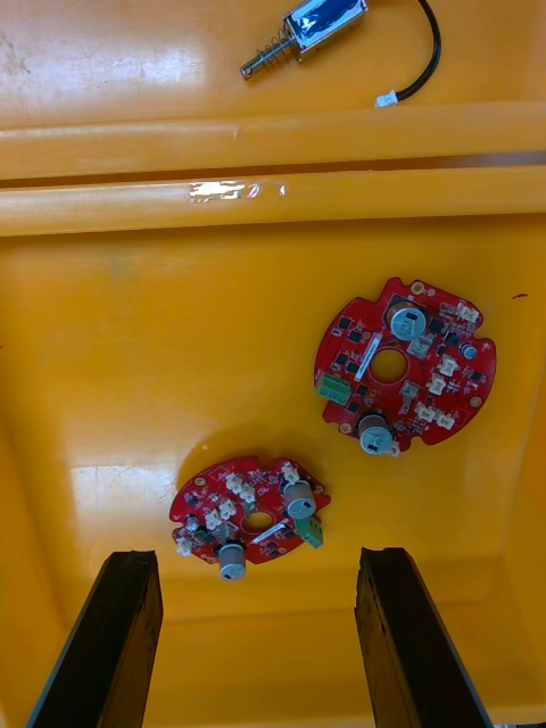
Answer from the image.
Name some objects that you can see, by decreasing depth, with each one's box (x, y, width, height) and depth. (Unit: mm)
red circuit board: [169, 457, 161, 107], 250 mm
red circuit board: [314, 278, 182, 174], 228 mm
yellow plastic bin: [0, 0, 546, 728], 212 mm

